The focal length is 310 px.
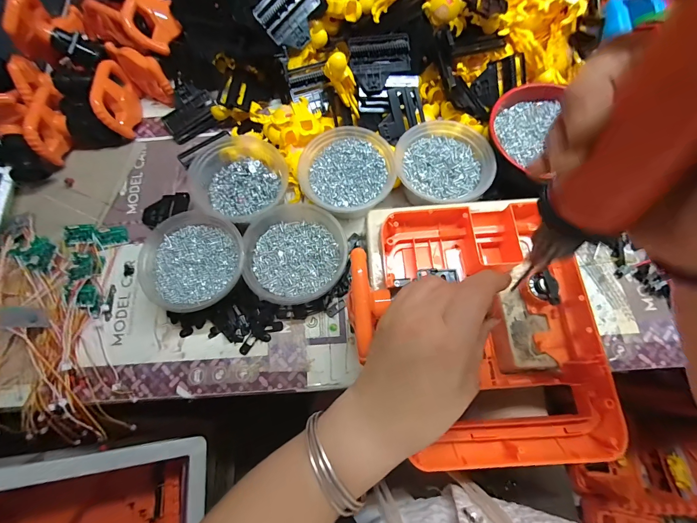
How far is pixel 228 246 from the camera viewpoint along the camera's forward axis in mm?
350

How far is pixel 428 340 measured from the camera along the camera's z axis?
0.176 meters

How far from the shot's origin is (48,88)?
0.405 meters

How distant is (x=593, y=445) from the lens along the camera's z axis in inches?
10.12

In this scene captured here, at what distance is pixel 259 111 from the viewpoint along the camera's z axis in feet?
1.413

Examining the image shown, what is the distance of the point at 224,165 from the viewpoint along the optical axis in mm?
393

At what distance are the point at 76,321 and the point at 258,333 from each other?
8.26 inches

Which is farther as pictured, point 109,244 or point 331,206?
point 109,244

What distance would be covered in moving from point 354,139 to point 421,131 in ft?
0.266

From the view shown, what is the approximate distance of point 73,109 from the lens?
1.329 ft

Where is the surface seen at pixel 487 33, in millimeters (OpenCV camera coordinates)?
(175, -288, 395)

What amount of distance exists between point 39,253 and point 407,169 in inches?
17.94

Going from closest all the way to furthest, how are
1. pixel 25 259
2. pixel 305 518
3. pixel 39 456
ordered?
pixel 305 518 < pixel 25 259 < pixel 39 456

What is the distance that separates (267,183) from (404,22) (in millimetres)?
264

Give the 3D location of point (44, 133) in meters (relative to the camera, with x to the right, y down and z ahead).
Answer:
(-0.392, -0.165, 0.402)

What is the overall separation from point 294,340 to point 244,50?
0.383 m

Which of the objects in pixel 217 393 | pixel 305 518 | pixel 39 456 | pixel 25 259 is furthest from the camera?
pixel 39 456

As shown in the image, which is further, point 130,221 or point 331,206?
point 130,221

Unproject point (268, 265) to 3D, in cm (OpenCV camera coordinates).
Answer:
(-9.0, 0.4, 35.1)

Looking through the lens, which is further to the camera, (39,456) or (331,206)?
(39,456)

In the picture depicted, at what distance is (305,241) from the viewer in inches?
14.28

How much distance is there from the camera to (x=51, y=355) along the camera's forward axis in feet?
1.132

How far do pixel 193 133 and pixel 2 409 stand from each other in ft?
1.303
